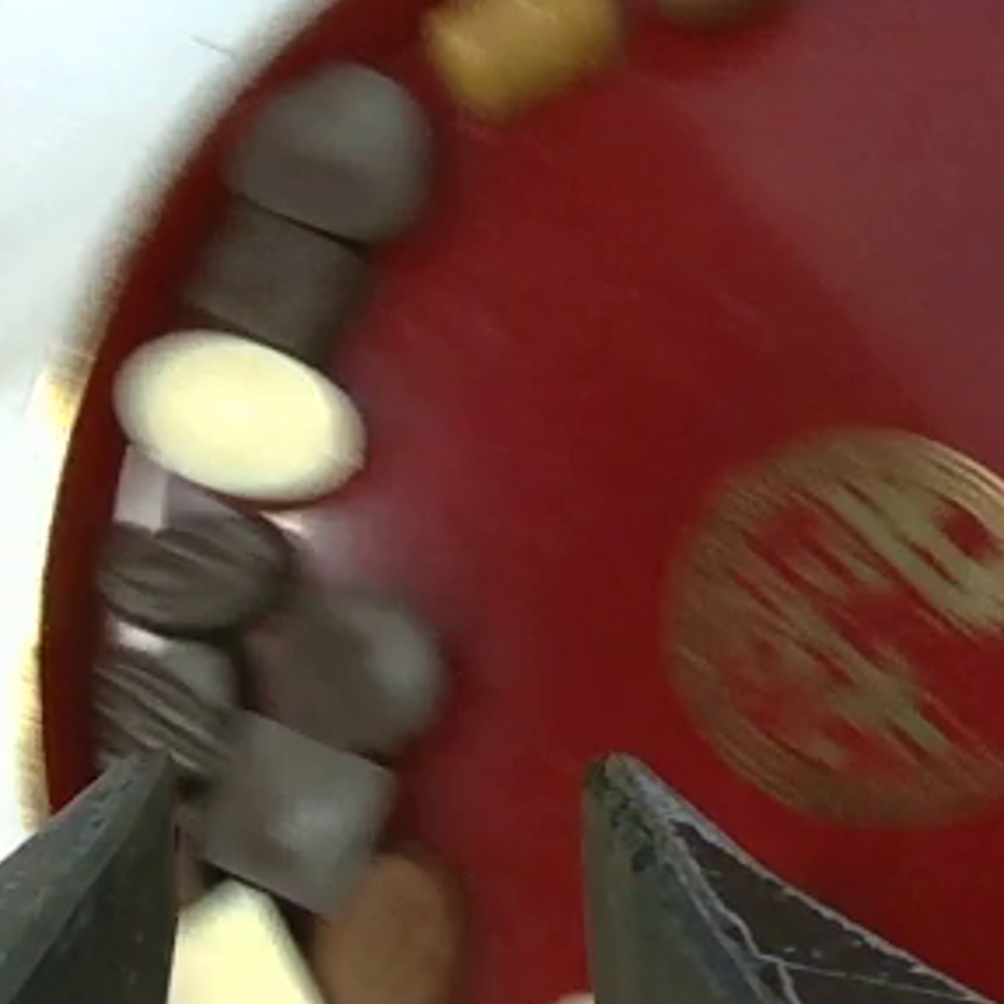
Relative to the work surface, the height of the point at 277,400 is 2 centimetres.
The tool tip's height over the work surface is 13 centimetres.
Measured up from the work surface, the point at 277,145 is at 2 centimetres.
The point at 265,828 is 2 centimetres above the work surface.
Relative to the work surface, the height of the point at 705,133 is 0 centimetres.
